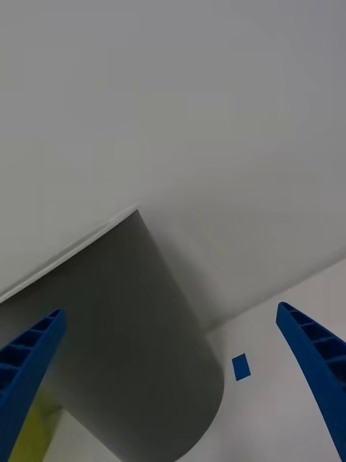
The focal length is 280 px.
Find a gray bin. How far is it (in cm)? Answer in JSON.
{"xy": [122, 339], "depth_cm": 24.5}
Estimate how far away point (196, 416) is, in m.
0.284
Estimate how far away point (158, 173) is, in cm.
39.3
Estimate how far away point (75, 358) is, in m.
0.236
